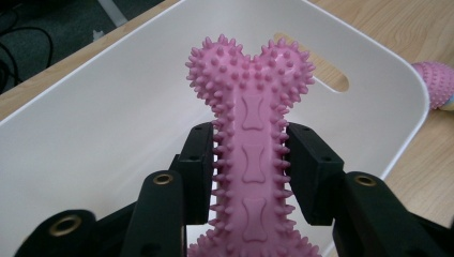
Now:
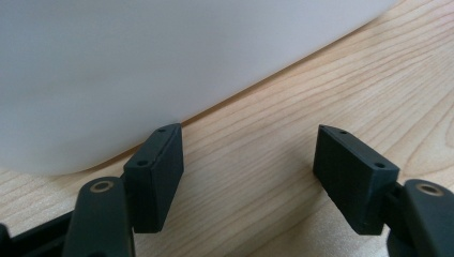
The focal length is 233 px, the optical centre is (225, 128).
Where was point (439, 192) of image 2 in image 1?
on the gripper
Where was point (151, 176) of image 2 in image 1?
on the gripper
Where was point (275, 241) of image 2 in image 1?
out of view
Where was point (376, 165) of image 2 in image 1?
on the gripper
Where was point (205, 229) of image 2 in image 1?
out of view
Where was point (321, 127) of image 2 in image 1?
on the gripper
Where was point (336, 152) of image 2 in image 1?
on the gripper
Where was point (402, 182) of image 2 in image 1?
on the gripper
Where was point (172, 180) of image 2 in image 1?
on the gripper
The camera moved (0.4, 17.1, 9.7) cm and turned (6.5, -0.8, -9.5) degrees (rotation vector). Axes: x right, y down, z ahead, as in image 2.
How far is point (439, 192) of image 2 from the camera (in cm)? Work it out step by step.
Match in image 1: it moves with the camera, so can't triangulate
Depth by eye ≈ 5.6 cm
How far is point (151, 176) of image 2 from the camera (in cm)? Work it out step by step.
Match in image 1: it moves with the camera, so can't triangulate
Depth by eye ≈ 6.3 cm
